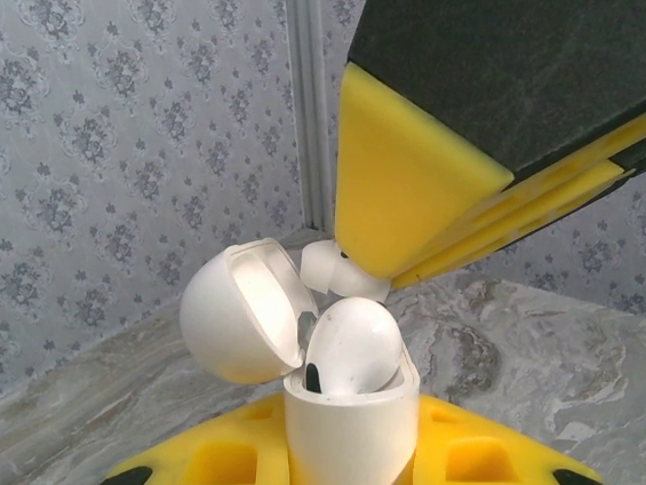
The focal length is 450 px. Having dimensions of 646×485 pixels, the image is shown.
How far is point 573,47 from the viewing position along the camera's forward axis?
2.40 inches

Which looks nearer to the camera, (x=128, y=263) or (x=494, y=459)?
(x=494, y=459)

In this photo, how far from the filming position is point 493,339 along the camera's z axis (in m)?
0.506

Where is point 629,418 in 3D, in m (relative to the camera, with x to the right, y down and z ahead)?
(0.282, 0.161, 0.391)

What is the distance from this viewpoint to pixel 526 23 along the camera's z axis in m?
0.063

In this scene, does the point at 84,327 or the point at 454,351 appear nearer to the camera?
the point at 454,351

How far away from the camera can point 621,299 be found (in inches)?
23.55

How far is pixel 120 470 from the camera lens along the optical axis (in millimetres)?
62

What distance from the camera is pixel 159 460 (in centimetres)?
6.5

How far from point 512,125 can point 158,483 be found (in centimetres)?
7.0

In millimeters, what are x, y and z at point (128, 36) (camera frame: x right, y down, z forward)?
(-226, -240, 536)

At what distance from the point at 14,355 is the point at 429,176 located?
57.7 cm

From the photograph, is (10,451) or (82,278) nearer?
(10,451)

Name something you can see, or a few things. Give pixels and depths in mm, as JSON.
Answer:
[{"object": "charging case", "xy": [350, 436], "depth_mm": 60}]

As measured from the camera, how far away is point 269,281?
3.18 inches

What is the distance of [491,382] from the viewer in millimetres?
446

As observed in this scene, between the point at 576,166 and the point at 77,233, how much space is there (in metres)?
0.566

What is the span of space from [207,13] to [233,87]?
3.99 inches
